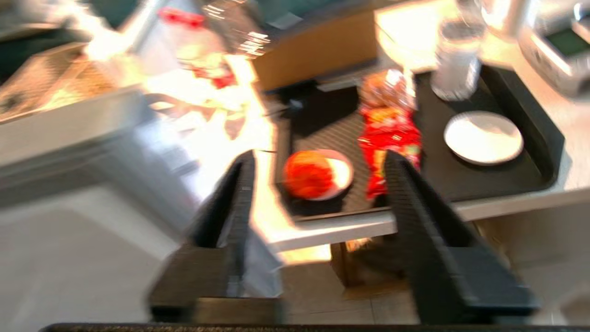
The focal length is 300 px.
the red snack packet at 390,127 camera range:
0.52 m
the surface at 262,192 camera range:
0.58 m
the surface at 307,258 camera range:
1.36 m
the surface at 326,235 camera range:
0.50 m
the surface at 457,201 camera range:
0.46 m
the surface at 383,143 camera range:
0.51 m
